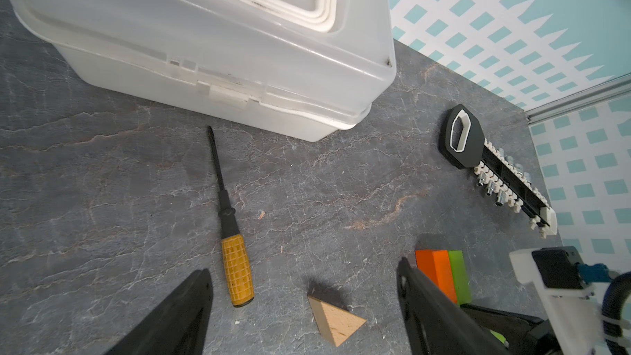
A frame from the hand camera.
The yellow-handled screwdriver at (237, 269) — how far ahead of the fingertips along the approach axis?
The yellow-handled screwdriver: 7.6 centimetres.
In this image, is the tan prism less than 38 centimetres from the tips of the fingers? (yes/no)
Yes.
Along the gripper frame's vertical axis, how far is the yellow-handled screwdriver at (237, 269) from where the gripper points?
It's 8.7 centimetres down.
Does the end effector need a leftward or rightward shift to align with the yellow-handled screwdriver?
Left!
